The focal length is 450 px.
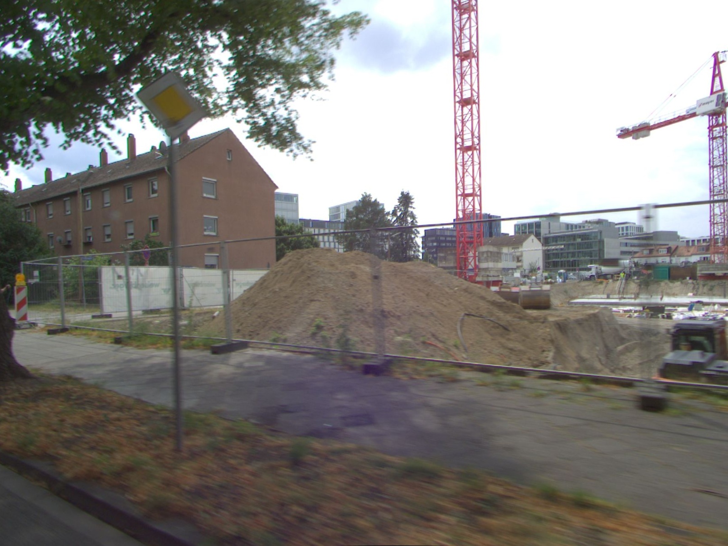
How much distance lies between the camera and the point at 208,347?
901 centimetres

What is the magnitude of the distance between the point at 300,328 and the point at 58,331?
628cm

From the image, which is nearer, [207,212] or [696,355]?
[696,355]

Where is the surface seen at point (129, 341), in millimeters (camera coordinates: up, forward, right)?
(-1440, 10128, -5131)

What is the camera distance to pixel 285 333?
42.4 feet

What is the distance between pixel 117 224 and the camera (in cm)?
3740

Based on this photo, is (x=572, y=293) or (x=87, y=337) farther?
(x=572, y=293)

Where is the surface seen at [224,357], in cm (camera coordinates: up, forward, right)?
(-143, 798, -243)

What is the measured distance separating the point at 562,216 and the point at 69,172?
63.1 meters

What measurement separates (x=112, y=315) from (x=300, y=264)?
27.3 feet

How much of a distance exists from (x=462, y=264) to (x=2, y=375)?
42.3 meters

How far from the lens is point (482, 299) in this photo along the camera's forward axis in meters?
18.4

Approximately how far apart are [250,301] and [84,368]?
8310 mm

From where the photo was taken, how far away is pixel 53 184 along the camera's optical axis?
51.9 metres

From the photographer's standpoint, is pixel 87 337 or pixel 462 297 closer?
pixel 87 337

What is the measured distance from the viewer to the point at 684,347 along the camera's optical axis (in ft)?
36.3

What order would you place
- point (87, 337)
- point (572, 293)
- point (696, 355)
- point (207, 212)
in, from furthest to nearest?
point (572, 293) > point (207, 212) > point (87, 337) > point (696, 355)

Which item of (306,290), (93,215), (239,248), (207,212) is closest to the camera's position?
(306,290)

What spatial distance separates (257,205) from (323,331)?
2770cm

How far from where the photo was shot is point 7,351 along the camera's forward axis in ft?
20.4

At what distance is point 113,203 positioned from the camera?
3775 centimetres

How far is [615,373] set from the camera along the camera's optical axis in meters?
18.8

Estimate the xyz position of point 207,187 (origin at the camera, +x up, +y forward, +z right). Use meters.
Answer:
(6.73, 37.87, -12.82)
